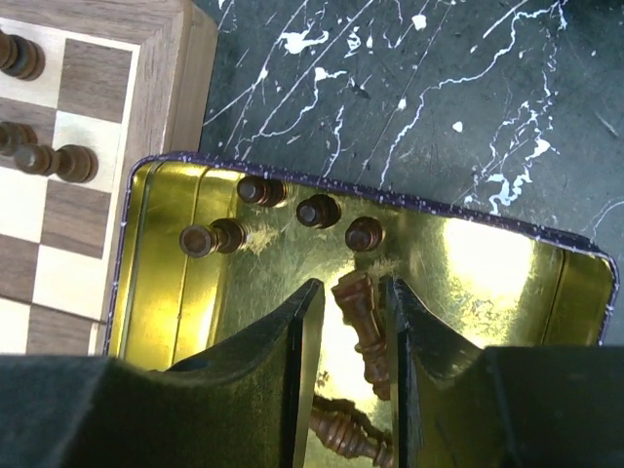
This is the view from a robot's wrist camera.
how far sideways is the board @ [110, 101] from the tool tip
Approximately 0.102 metres to the left.

gripper to the pawn @ [70, 161]: go left or go right?
Left, no doubt.

Distance from the jaw tips to the board @ [110, 101] along the approach axis?
Still 0.077 metres.

How far forward must the end effector still travel before its fingertips come level with the pawn @ [70, 161]?
0.052 metres more.

